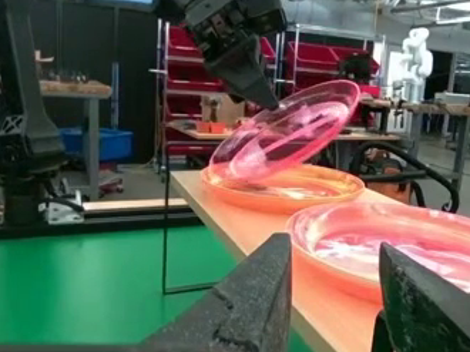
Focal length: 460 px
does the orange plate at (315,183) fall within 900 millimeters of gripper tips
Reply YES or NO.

YES

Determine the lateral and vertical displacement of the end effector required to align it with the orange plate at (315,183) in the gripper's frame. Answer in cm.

Right: 2.0 centimeters, down: 12.7 centimeters

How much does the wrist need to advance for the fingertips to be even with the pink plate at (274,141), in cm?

35.9 centimeters

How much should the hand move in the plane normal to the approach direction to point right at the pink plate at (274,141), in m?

Left: 0.023 meters, down: 0.083 meters

